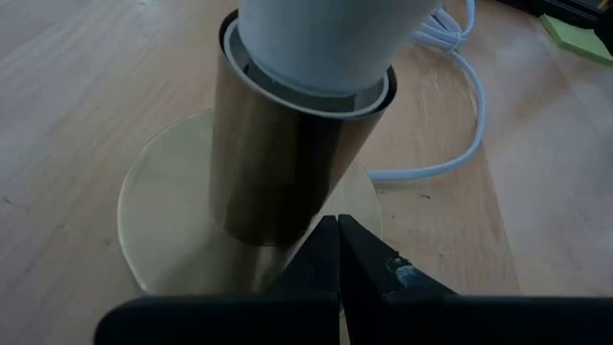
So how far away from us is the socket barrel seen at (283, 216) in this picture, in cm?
Around 9.0 cm.

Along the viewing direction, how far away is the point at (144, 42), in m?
0.170 m.

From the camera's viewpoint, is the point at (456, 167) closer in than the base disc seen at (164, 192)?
No

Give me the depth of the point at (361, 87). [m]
0.061 m, roughly.

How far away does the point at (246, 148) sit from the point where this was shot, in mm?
Depth: 70 mm.

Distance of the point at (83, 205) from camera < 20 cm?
Yes

